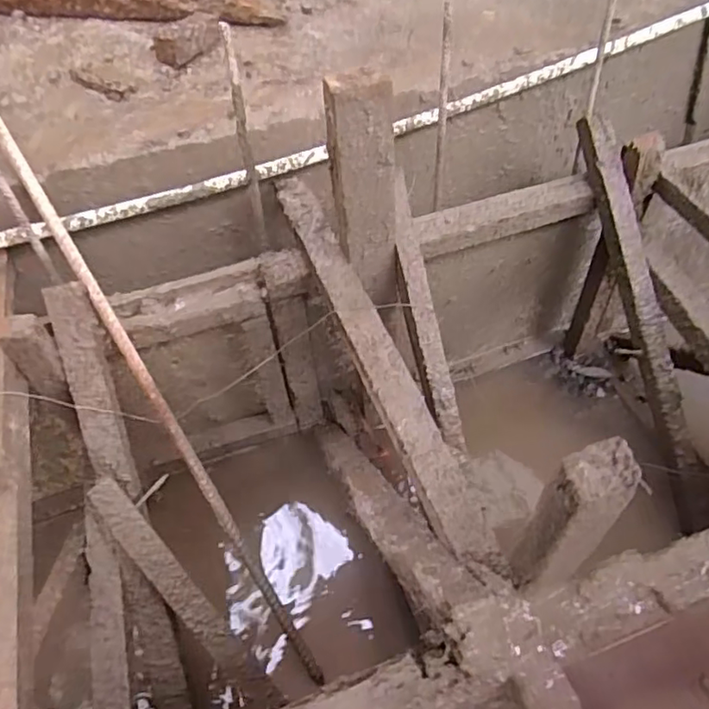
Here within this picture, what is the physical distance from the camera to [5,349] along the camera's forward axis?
736 mm

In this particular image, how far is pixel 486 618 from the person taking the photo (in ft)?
1.629

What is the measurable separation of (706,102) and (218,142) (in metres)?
0.911

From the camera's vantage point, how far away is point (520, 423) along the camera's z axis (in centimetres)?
123.4

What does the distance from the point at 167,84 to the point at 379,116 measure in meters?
0.469

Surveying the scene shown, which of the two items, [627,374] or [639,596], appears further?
[627,374]

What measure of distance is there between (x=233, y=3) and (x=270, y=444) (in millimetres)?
806

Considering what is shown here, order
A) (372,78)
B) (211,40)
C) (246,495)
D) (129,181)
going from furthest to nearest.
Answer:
(246,495) → (211,40) → (129,181) → (372,78)

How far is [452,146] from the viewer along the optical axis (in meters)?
1.041

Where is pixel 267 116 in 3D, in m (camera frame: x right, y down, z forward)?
(-0.133, -0.366, 0.915)

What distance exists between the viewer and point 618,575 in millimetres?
570

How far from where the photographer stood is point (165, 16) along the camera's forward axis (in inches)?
42.65

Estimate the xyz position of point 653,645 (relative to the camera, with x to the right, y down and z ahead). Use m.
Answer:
(0.308, 0.300, 0.612)

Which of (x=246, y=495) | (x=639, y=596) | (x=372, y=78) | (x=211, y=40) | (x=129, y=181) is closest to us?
(x=639, y=596)

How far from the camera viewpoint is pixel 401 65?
103.8 cm

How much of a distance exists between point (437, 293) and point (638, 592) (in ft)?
2.019

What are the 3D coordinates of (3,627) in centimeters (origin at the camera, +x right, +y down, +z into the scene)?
(-32.5, 25.3, 55.1)

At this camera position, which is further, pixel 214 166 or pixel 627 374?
pixel 627 374

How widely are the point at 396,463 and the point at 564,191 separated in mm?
564

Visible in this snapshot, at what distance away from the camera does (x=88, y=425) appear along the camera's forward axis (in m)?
0.800

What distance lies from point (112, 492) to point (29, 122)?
1.949 feet

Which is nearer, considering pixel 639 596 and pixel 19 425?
pixel 639 596

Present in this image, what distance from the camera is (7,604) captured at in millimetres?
565
